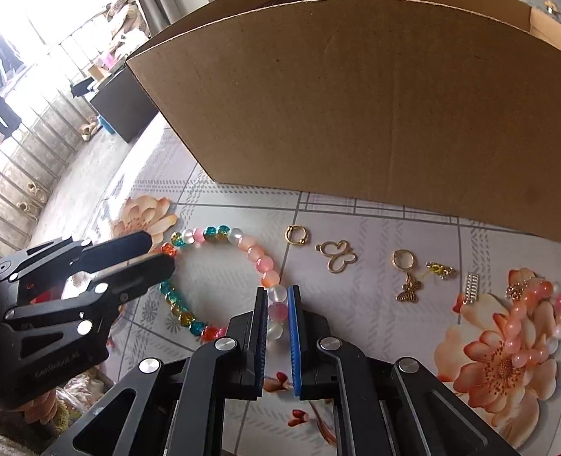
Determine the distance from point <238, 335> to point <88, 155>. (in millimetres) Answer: roughly 2115 millimetres
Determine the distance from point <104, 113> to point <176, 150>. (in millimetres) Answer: roughly 1361 millimetres
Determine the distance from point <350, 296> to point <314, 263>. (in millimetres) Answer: roughly 25 millimetres
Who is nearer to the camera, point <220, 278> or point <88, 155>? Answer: point <220, 278>
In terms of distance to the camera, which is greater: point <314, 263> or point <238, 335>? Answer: point <314, 263>
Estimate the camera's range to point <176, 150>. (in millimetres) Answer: roughly 207 millimetres
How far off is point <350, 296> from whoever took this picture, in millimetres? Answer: roughly 120 millimetres
